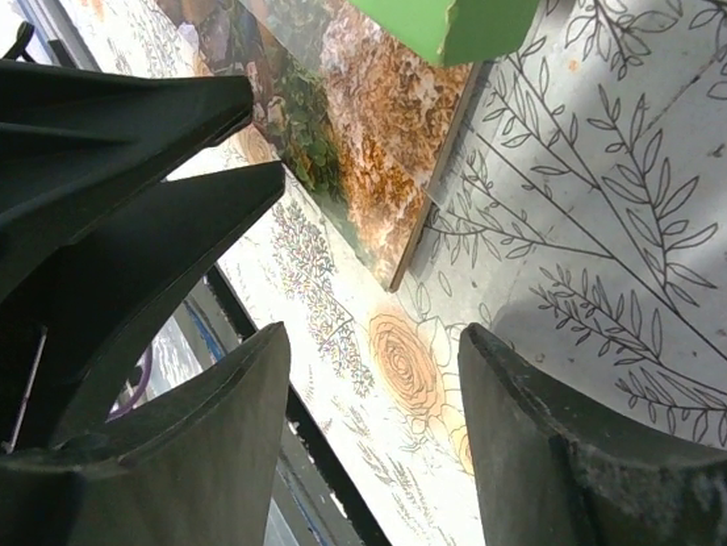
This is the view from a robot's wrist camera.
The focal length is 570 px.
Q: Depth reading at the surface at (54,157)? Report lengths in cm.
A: The surface at (54,157) sits about 15.4 centimeters away.
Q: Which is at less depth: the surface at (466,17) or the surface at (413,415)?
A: the surface at (466,17)
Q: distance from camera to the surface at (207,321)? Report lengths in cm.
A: Maybe 40.5 centimeters.
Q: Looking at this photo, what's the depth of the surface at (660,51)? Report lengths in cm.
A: Around 8.9 centimeters.
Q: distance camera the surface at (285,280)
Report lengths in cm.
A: About 25.6 centimeters.
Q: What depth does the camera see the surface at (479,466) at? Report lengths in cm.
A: Its depth is about 12.0 centimeters.
